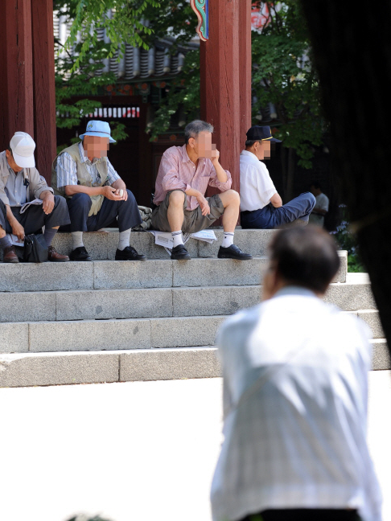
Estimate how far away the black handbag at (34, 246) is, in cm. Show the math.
Opposite edges: (34, 234), (34, 262)
Physical span ≈ 27.7 cm
Apparent span = 262 − 234 = 28 px
Focal length ≈ 1600 px
Distance from the camera = focal length × physical span ÷ apparent span = 1600 × 27.7 ÷ 28 = 1582.9 cm
